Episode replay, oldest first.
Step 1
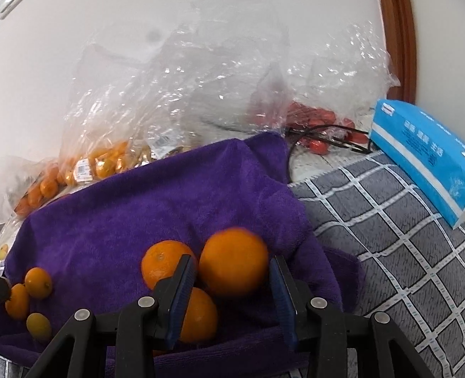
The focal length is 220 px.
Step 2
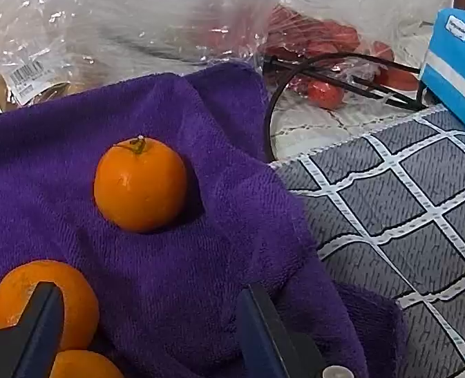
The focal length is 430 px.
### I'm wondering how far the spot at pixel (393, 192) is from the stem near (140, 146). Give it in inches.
The vector from the stem near (140, 146) to the spot at pixel (393, 192) has a length of 5.0 inches.

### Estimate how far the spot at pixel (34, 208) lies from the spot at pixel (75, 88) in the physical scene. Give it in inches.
A string stretched from the spot at pixel (75, 88) to the spot at pixel (34, 208) would measure 4.1 inches.

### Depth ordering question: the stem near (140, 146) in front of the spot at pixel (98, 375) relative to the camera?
No

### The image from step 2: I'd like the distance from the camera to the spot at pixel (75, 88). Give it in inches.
The depth of the spot at pixel (75, 88) is 10.5 inches.

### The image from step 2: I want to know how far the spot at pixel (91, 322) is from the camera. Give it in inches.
The camera sees the spot at pixel (91, 322) at a depth of 5.4 inches.

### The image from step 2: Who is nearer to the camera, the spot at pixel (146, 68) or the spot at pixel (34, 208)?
Of the spot at pixel (146, 68) and the spot at pixel (34, 208), the camera is closer to the spot at pixel (34, 208).

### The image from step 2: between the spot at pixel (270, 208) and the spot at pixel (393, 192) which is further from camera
Of the spot at pixel (270, 208) and the spot at pixel (393, 192), the camera is farther from the spot at pixel (393, 192).

